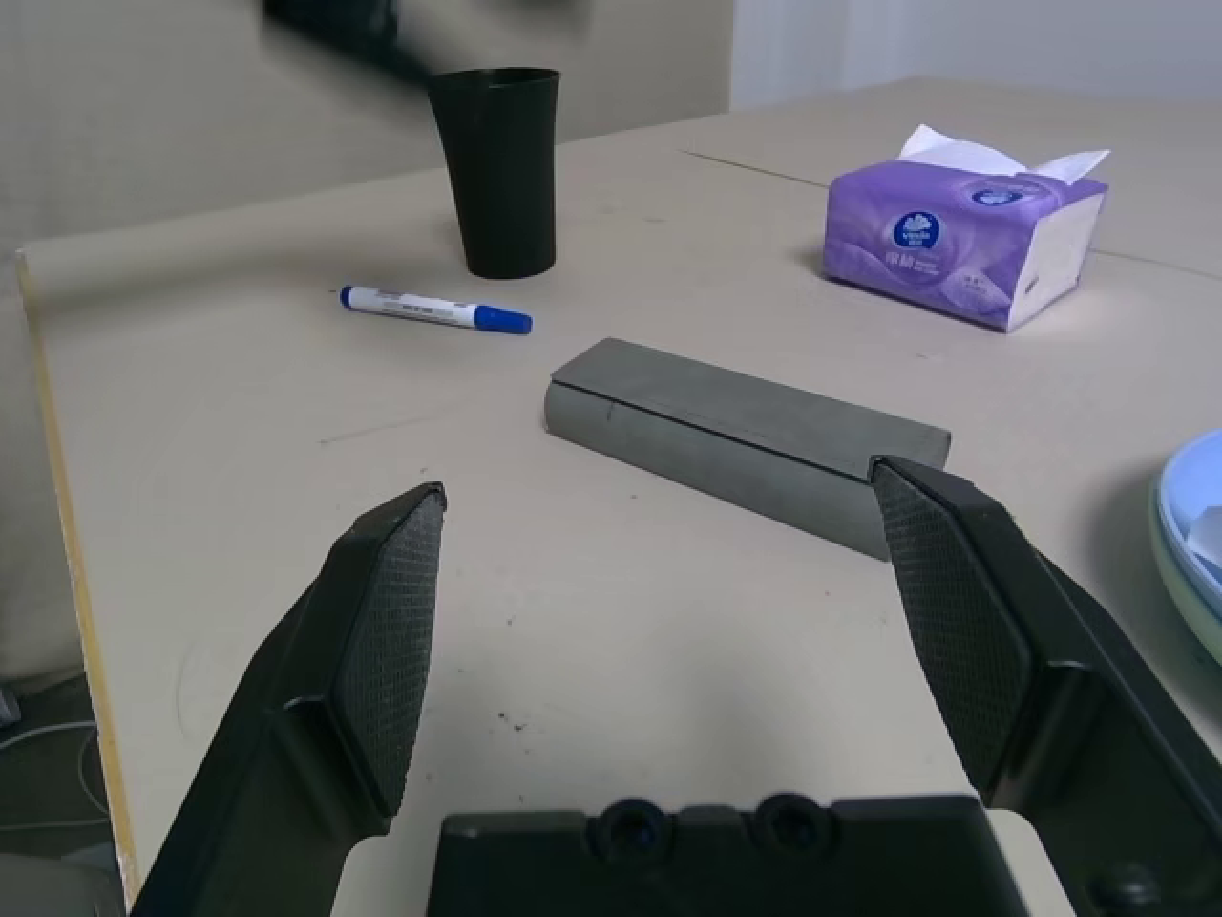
Query: Is the black cup more than 10 centimeters wide, edge to edge? Write 1 for yes and 0 for no.
Result: 0
Query: Any idea how wide the purple tissue box is (centimetres)? Tell me briefly.
Result: It's about 7.8 centimeters across.
Query: From the image, estimate how long the purple tissue box really is. Answer in centimetres. Tell me briefly.
Result: That's around 14.4 centimeters.
Query: How big is the black cup along its longest side (centimetres)? Tell me briefly.
Result: Around 13.4 centimeters long.
Query: For the purple tissue box and the white tissue at (930, 148), which is farther from the camera? Tell me briefly.
Result: It would be the white tissue.
